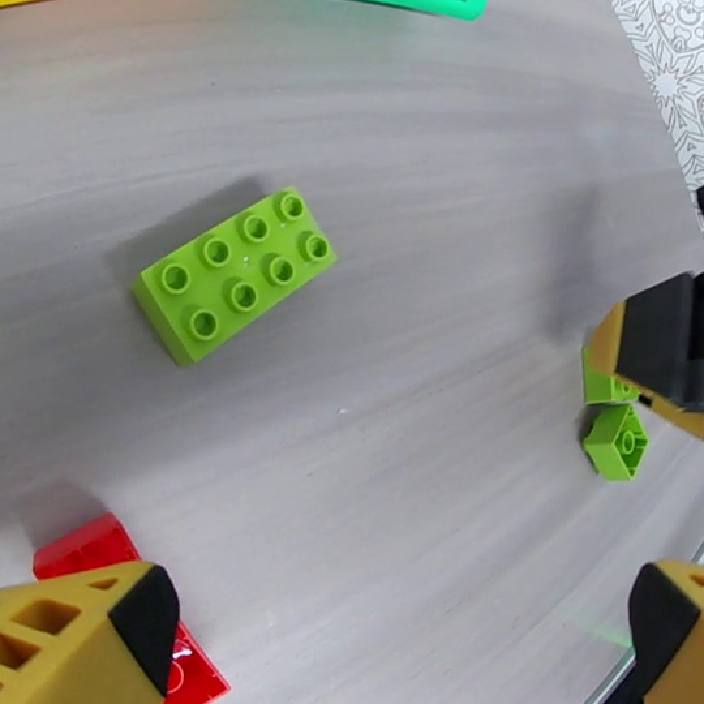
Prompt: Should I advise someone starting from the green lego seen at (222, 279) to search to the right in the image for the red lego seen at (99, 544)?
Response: no

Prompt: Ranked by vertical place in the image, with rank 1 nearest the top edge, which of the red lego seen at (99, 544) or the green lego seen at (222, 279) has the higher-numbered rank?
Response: the red lego

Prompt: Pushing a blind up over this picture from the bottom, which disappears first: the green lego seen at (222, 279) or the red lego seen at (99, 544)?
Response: the red lego

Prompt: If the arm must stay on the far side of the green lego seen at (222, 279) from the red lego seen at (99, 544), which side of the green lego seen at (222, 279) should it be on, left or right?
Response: right

